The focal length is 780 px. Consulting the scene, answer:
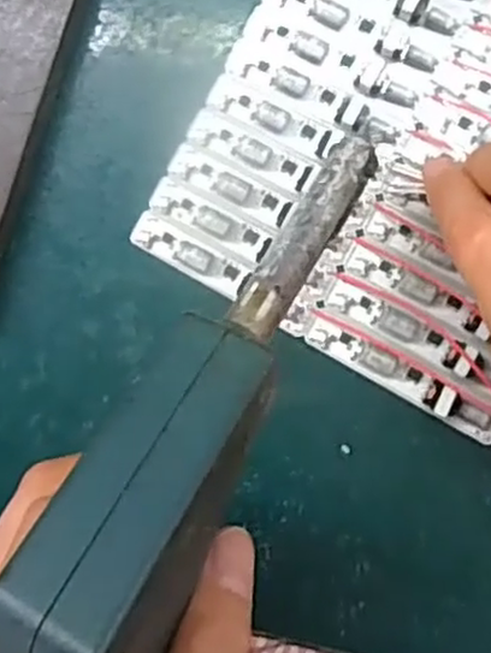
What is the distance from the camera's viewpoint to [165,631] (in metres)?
0.209

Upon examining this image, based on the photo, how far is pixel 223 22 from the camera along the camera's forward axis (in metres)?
0.289

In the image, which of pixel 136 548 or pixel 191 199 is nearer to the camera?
pixel 136 548

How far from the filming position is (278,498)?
0.991ft

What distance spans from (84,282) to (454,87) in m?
0.157

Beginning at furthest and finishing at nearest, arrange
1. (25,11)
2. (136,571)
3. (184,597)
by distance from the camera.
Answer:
1. (25,11)
2. (184,597)
3. (136,571)

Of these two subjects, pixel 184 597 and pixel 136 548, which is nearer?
pixel 136 548

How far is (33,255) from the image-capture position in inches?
11.97

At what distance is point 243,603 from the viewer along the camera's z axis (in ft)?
0.728

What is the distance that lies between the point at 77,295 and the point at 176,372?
5.21 inches

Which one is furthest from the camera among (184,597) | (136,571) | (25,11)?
(25,11)

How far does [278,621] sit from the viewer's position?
31.0cm

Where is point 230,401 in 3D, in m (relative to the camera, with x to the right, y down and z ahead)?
(-0.004, 0.016, 0.180)

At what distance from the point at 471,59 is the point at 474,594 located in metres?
0.191

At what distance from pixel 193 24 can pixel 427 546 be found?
0.210 m

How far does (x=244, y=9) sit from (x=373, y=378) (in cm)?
14.7

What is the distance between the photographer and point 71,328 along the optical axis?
30.4 centimetres

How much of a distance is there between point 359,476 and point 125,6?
19.9 cm

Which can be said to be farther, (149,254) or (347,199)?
(149,254)

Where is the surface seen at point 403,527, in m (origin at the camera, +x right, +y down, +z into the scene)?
(0.055, 0.069, 0.296)

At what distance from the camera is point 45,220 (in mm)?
303

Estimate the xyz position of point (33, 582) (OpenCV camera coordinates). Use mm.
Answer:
(-41, 48, 158)

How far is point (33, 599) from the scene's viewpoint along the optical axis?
0.513ft
